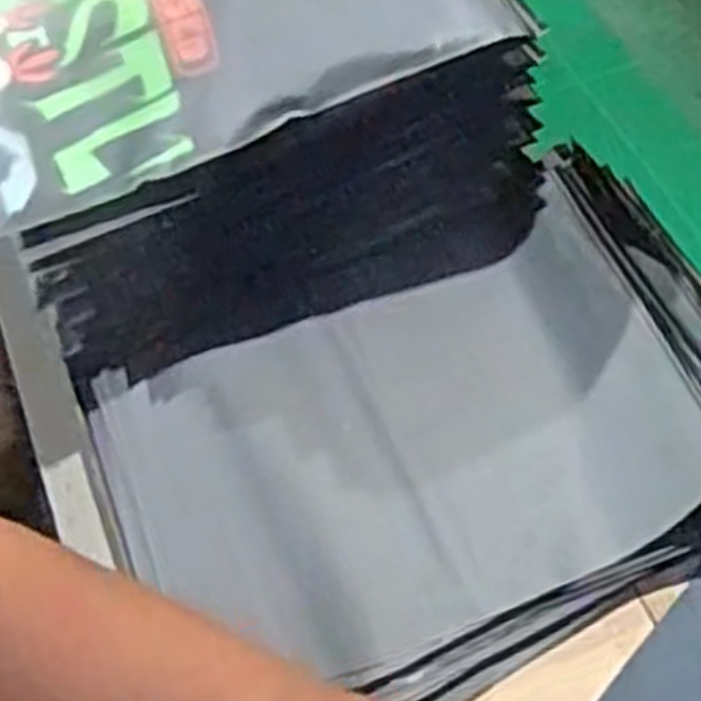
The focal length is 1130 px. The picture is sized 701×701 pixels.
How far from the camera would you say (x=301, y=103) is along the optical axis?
65.6 centimetres

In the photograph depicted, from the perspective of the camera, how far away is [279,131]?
0.66 metres

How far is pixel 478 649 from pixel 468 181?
1.004 ft

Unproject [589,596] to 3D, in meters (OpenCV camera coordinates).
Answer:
(0.136, 0.138, 0.652)

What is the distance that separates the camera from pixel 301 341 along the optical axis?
2.427 ft

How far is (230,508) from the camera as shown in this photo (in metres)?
0.69

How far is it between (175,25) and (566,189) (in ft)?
0.93

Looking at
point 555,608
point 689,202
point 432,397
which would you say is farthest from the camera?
point 689,202

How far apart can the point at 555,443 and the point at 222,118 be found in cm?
27.9

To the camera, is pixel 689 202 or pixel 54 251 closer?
pixel 54 251

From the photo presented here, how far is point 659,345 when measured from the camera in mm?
693

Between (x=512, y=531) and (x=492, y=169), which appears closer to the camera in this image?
(x=512, y=531)

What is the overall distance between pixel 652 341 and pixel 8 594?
409 mm

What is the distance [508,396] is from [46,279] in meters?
0.29

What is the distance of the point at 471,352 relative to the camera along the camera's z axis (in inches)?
28.68

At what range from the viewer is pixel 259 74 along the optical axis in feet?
2.20

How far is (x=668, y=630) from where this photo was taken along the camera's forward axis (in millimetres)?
639

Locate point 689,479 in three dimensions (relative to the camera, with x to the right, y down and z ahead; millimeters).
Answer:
(191, 72, 639)

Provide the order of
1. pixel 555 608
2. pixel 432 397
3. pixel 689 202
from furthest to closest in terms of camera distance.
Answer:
pixel 689 202 > pixel 432 397 > pixel 555 608

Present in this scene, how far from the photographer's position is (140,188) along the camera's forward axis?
0.66m

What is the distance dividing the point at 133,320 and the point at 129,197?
0.350 feet

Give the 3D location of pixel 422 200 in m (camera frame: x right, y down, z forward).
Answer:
(0.050, -0.103, 0.762)
